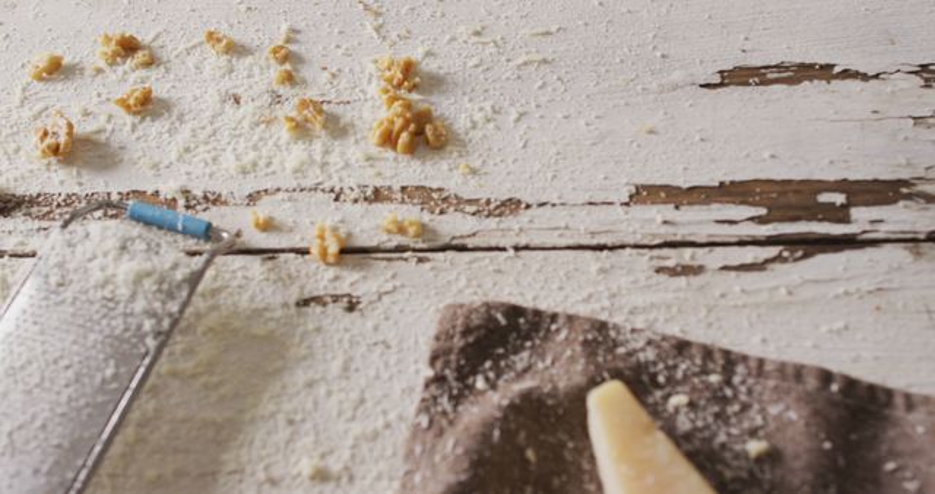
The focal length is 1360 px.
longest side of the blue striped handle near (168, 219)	0.032 metres
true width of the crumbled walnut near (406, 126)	0.028 metres
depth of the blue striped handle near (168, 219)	0.507 metres
